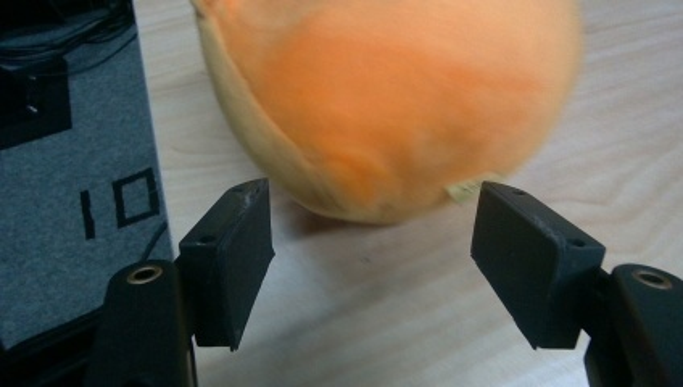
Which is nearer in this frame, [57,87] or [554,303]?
[554,303]

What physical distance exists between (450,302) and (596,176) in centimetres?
10.4

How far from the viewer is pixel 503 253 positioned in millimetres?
91

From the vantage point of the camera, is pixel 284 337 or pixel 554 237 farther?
pixel 284 337

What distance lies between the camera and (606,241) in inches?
6.27

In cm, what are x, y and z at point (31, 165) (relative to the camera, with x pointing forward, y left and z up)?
(91.2, 81.3, 7.3)

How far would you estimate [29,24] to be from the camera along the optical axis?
1.011 m

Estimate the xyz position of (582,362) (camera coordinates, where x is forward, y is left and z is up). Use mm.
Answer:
(136, -96, -67)

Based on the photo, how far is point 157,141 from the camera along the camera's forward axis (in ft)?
0.621

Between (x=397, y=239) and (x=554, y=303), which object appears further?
(x=397, y=239)

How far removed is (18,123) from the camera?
0.972m

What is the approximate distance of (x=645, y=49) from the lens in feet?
0.710

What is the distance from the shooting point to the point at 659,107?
7.68 inches

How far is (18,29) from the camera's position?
103.1 cm

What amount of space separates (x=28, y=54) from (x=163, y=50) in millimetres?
1188

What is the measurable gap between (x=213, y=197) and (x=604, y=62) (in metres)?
0.243

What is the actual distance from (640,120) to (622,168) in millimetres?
37

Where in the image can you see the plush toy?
(387, 104)
